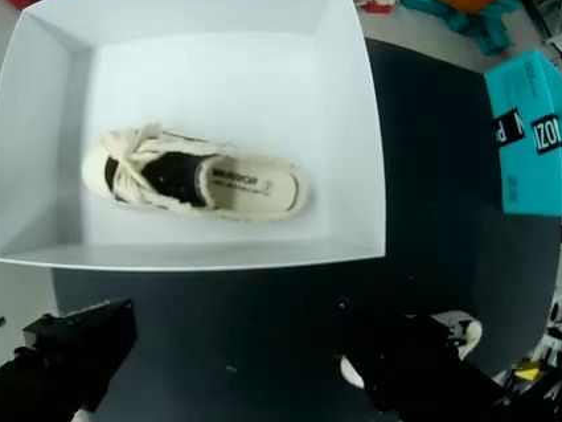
Prompt: depth from camera for the shoebox seen at <28, 147>
Report lengths in cm.
Response: 22.1

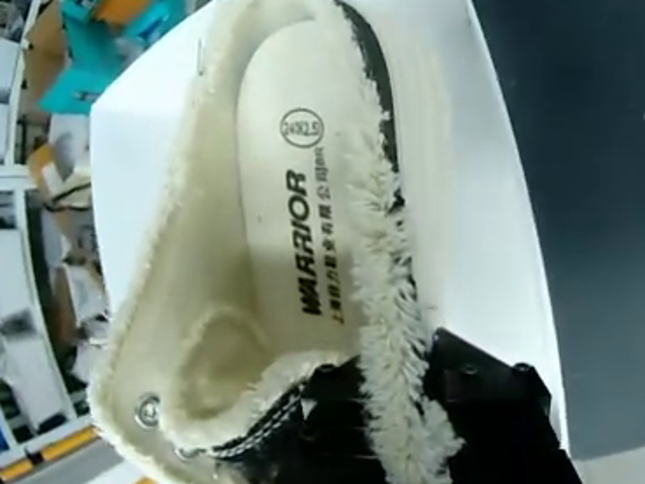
Prompt: depth from camera for the spot at <394, 427>
Report lengths in cm.
Response: 7.7

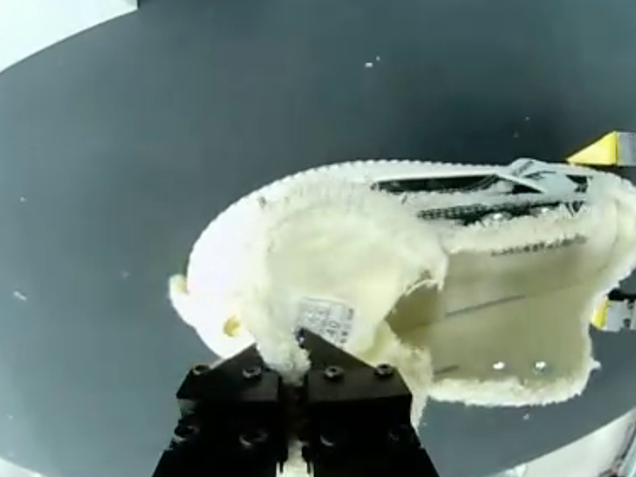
Prompt: depth from camera for the spot at <509, 262>
Report lengths in cm.
Response: 16.9

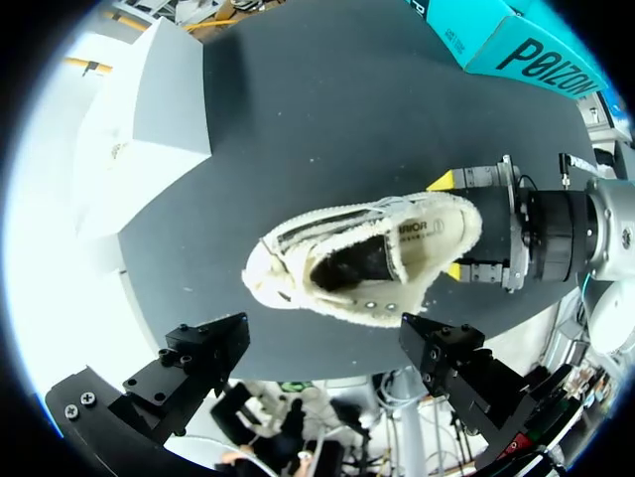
Prompt: depth from camera for the spot at <404, 412>
Report lengths in cm.
Response: 69.6

